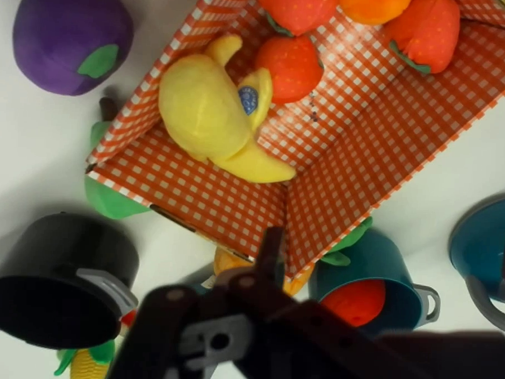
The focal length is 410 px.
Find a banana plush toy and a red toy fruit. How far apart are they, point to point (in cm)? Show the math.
Banana plush toy: pixel (214, 112), depth ≈ 24.1 cm
Red toy fruit: pixel (288, 58), depth ≈ 28.5 cm
Gap in the image plane ≈ 6.2 cm
Depth gap = 28.5 − 24.1 = 4.4 cm
Straight-line distance = √(gap in the image plane² + depth gap²) = √(6.2² + 4.4²) = 7.6 cm
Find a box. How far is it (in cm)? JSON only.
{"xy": [359, 135], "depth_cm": 35.4}
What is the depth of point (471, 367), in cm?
8.6
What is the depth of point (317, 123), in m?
0.368
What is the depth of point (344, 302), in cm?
40.8
